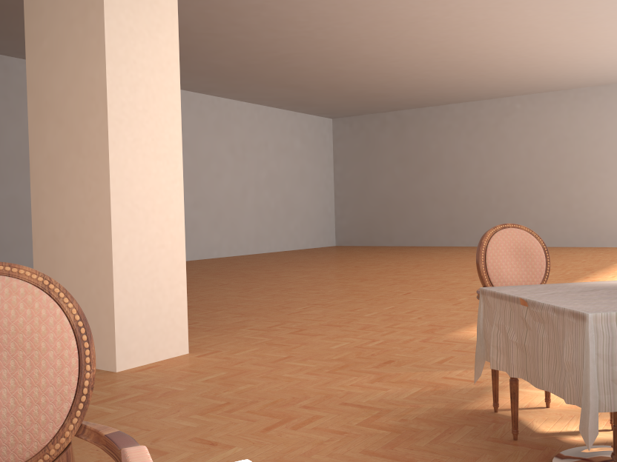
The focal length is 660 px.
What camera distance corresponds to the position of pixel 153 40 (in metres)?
4.63

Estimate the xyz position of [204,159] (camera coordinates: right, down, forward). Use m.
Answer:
(-2.52, -1.73, 15.94)

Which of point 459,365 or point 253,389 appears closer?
point 253,389

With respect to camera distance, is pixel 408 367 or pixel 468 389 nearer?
pixel 468 389

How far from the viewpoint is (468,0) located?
9.32m

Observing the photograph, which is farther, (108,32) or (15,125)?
(15,125)

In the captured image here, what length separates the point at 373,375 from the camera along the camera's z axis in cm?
405

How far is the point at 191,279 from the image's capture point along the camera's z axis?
10.8m

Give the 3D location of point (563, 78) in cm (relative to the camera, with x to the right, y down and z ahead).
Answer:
(587, -353, 1506)

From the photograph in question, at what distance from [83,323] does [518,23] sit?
10.6m

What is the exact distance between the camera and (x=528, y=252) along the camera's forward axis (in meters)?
3.29

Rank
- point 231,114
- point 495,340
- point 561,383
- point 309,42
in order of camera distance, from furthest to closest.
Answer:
point 231,114 > point 309,42 > point 495,340 > point 561,383

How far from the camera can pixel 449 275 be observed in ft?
33.7

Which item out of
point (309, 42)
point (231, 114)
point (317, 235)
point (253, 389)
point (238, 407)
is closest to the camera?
point (238, 407)

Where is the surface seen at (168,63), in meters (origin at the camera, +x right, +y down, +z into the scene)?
(-1.01, -1.21, 4.75)

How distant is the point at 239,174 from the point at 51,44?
12392 mm

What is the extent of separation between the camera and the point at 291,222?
61.8 feet

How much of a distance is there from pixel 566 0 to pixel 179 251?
7417mm

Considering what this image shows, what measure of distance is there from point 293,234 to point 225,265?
5410 mm

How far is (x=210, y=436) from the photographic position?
9.90ft

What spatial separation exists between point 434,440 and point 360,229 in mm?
17396

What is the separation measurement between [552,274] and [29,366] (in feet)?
31.8

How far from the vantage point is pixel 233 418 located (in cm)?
328
